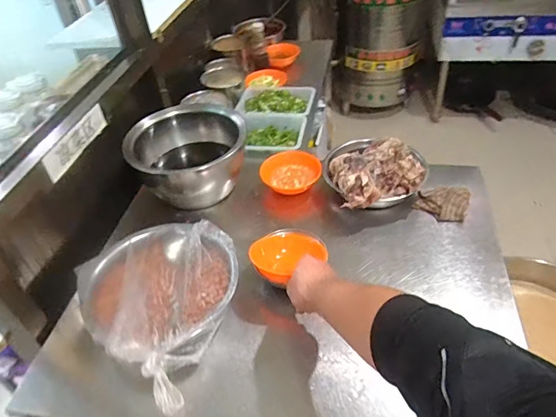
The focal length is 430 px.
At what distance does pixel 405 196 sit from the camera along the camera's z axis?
972mm

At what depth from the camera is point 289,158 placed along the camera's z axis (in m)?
1.133

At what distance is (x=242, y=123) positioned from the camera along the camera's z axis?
3.576 feet

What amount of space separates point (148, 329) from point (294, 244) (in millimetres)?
331

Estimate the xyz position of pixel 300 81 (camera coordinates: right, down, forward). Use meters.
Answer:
(0.096, -0.547, 1.866)

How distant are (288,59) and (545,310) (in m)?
1.291

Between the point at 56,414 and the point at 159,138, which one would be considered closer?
the point at 56,414

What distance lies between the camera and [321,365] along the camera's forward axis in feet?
2.459

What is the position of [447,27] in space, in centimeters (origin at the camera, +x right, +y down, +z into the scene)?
(99.6, -106.5, 255.7)

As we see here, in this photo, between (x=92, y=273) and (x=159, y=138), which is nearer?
(x=92, y=273)

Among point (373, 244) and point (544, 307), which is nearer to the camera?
point (373, 244)

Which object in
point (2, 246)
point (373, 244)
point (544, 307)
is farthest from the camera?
point (544, 307)

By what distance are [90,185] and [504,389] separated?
0.921 meters

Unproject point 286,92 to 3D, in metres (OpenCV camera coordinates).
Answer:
(0.029, -0.392, 1.470)

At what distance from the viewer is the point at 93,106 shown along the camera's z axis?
3.082 feet

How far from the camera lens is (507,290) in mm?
834

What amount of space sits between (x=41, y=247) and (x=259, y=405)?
0.541 metres

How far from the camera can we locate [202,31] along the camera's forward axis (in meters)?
1.645

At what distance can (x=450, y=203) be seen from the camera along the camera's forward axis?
100.2cm

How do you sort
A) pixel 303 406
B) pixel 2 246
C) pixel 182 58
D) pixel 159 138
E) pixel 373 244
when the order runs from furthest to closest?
pixel 182 58 → pixel 159 138 → pixel 373 244 → pixel 2 246 → pixel 303 406

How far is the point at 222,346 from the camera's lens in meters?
0.798

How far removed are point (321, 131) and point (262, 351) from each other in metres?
0.970

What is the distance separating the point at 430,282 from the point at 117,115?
0.819m
